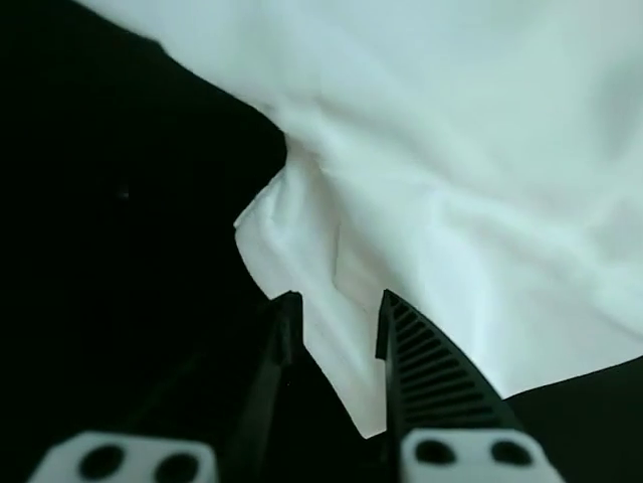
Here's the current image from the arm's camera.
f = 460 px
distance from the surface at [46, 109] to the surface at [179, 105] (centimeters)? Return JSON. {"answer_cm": 4.2}
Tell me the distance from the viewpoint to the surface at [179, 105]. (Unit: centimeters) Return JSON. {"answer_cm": 14.2}
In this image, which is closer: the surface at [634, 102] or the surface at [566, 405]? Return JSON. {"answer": "surface at [634, 102]"}
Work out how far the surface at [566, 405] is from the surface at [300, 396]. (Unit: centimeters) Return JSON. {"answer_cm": 10.8}
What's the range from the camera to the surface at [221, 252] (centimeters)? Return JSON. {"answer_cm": 16.2}
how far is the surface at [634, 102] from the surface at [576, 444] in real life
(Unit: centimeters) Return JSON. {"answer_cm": 14.3}
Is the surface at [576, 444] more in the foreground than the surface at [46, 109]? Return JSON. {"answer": false}
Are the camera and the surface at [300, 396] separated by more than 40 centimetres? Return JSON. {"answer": false}
